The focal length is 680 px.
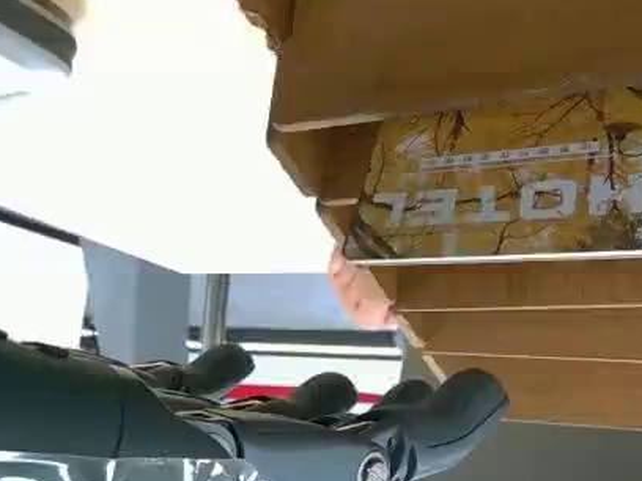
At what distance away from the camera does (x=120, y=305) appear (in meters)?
1.512

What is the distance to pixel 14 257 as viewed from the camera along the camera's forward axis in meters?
3.498

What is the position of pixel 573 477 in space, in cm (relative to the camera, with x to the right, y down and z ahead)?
(13.1, 12.3, 35.2)

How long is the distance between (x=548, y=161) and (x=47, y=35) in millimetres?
197

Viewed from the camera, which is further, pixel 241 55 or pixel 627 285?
pixel 241 55

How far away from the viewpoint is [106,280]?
155.1cm

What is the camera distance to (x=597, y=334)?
0.618 feet

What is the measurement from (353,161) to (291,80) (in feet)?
0.090

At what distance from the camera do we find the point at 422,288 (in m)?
0.194

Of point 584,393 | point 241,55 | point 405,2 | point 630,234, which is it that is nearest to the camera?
point 630,234

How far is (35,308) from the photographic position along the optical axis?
141.12 inches

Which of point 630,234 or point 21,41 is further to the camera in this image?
point 21,41

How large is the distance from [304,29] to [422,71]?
0.033m

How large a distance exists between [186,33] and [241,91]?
0.054 metres

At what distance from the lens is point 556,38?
0.120 m

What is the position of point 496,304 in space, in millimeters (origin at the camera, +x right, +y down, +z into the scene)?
(47, 17, 183)

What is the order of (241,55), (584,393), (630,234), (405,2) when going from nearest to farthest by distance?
(630,234) < (405,2) < (584,393) < (241,55)

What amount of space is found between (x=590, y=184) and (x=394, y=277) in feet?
0.317

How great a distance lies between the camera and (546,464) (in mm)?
360

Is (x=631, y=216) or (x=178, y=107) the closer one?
(x=631, y=216)

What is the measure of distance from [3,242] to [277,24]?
3677 millimetres

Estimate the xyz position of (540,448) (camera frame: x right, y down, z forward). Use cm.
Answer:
(11.8, 11.2, 36.5)

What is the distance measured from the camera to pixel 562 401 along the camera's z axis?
0.212m
